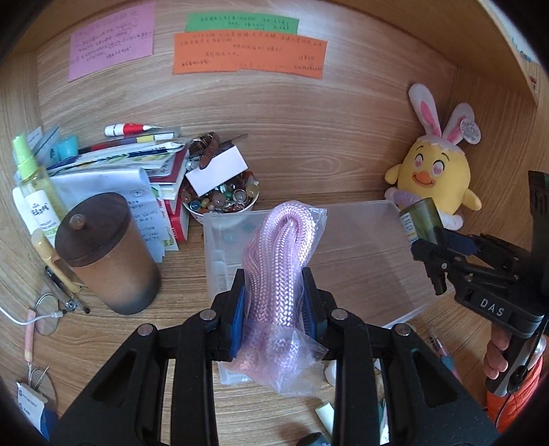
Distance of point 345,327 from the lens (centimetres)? Around 6.9 cm.
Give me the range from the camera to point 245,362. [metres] Around 0.076 m.
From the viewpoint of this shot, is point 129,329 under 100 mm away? No.
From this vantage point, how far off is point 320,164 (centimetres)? Around 36.2 cm.
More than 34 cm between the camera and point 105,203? No.
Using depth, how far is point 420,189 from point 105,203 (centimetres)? Around 44.5 cm.
